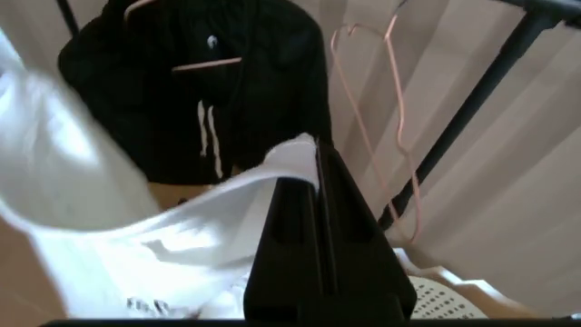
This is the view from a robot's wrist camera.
The spot at (39, 62): more than 100 inches from the lens or not? True or false?
False.
The spot at (511, 309): more than 20 inches from the lens or not? True or false?
True.
The spot at (487, 251): more than 70 inches from the lens or not? True or false?
False.
The spot at (449, 105): more than 50 inches from the lens or not? True or false?
False.
The spot at (461, 203): more than 27 inches from the lens or not? True or false?
True.
